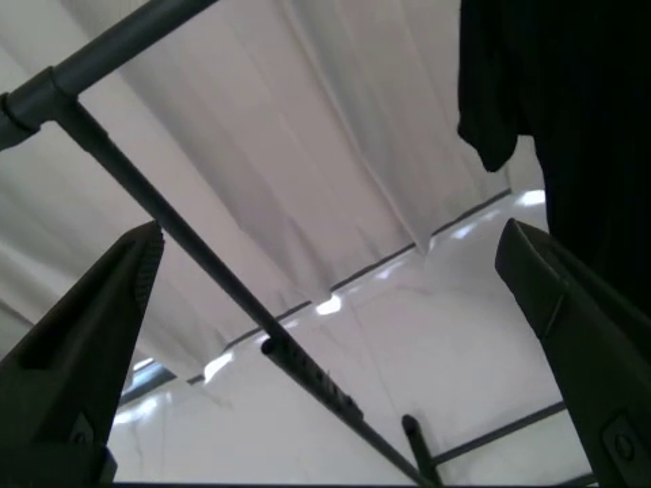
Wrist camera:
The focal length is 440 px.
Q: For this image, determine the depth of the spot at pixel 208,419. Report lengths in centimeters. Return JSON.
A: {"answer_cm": 143.5}
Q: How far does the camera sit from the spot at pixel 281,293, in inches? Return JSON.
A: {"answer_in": 59.1}
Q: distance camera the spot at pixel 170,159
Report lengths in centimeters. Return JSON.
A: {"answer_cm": 111.2}
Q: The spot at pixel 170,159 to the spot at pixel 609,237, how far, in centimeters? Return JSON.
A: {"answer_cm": 96.0}
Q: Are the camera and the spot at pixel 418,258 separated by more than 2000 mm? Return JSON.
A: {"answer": false}
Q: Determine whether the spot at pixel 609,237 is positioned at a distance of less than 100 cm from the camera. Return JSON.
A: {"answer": true}
